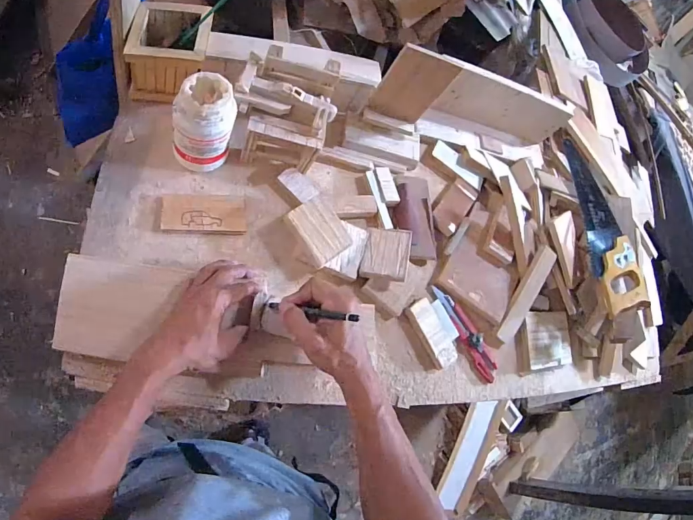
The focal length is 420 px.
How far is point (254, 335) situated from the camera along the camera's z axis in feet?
1.589

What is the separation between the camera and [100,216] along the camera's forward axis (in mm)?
466

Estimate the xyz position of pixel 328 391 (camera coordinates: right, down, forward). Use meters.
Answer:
(-0.020, 0.170, 0.522)

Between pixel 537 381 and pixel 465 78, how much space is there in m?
0.526

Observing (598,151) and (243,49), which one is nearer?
(243,49)

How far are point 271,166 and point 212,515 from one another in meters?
0.453

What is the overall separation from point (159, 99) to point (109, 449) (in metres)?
0.472

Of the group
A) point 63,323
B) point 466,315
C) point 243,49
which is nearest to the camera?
point 63,323

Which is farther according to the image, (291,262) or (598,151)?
(598,151)

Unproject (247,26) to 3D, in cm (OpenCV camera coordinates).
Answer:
(-24.8, -62.6, 97.0)

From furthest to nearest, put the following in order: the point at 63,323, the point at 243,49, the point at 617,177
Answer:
the point at 617,177, the point at 243,49, the point at 63,323

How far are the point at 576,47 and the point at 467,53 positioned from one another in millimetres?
365

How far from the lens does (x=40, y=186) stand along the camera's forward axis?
121.0cm

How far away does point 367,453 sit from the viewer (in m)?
0.412

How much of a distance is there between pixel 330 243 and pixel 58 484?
1.377 feet

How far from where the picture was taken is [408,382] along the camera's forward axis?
55.7cm

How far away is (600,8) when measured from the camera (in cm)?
106.9

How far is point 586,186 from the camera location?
70.8 centimetres

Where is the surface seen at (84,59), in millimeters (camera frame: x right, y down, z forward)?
(-428, -336, 537)

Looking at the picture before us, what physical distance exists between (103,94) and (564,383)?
3.168 ft

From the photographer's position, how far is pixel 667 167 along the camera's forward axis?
1.890 meters

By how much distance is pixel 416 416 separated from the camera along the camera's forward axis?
157.7 centimetres

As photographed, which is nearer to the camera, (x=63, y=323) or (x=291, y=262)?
(x=63, y=323)
